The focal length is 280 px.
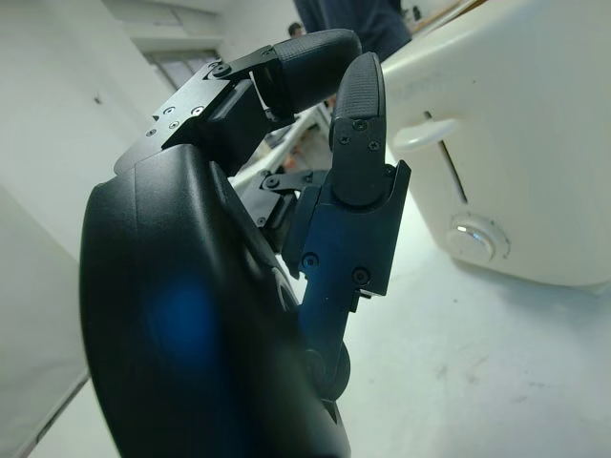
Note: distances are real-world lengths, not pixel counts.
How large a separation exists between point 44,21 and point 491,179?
259.6cm

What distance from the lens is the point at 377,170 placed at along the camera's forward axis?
8.0 cm

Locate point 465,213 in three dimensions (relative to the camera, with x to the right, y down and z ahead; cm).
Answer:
(10.8, -0.5, 18.2)

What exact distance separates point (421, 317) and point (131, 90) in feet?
8.541

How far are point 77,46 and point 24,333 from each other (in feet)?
5.966

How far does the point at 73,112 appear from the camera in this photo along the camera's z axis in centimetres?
174.2

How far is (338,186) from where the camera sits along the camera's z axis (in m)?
0.080

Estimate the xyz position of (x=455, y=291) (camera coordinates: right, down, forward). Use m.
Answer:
(0.120, 0.053, 0.215)

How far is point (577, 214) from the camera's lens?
134 millimetres

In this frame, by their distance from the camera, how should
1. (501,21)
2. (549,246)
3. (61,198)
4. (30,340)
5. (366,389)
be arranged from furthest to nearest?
(61,198) → (30,340) → (366,389) → (549,246) → (501,21)

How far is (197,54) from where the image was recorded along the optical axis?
330.0 centimetres

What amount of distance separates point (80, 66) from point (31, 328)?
65.37 inches

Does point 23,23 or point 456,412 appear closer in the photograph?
point 456,412

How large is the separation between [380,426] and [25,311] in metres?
1.609

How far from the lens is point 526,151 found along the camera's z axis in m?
0.133

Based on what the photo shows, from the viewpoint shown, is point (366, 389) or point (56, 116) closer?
point (366, 389)

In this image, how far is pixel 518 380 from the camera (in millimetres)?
149

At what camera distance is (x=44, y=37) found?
1689mm

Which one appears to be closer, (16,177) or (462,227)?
(462,227)

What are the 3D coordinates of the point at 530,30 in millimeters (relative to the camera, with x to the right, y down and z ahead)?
(88, -73, 105)

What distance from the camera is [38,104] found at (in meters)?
1.582

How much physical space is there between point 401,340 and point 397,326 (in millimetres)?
12

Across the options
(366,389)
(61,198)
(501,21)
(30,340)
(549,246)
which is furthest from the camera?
(61,198)
